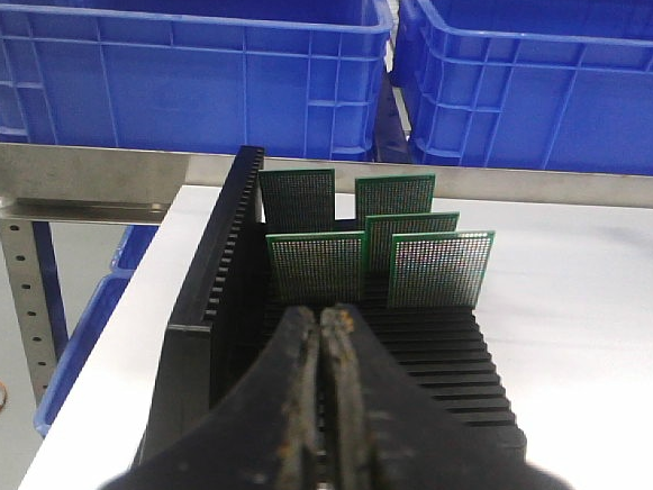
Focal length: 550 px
What's the depth of the surface at (x=97, y=138) in this frame?
=> 57.5 cm
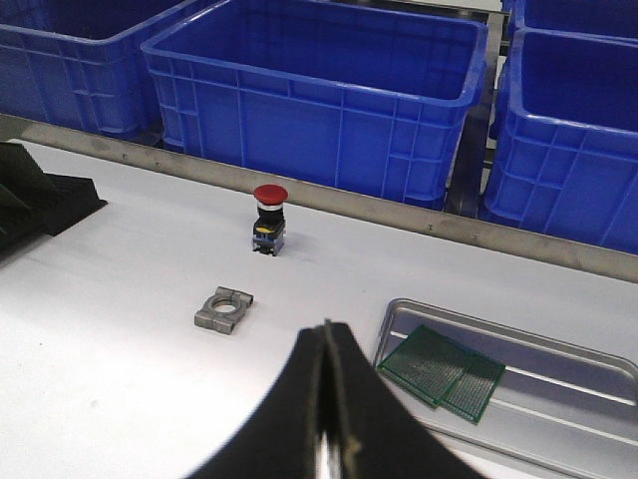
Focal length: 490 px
What's the depth of the surface at (x=54, y=221) in this frame?
=> 56.3 cm
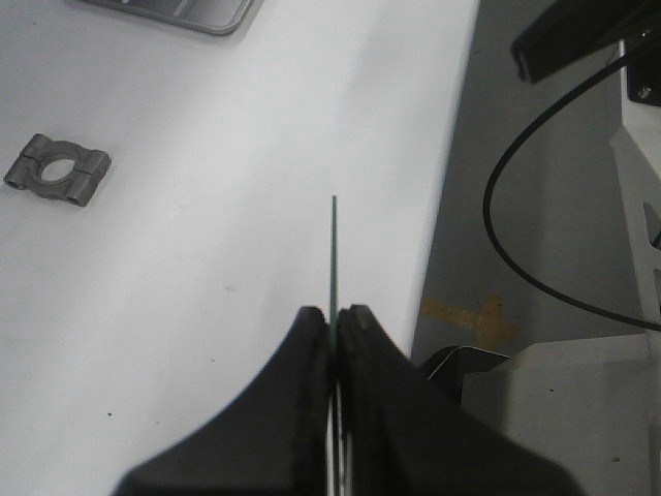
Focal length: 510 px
What's the depth of the surface at (x=352, y=316) in this frame?
=> 10.8 cm
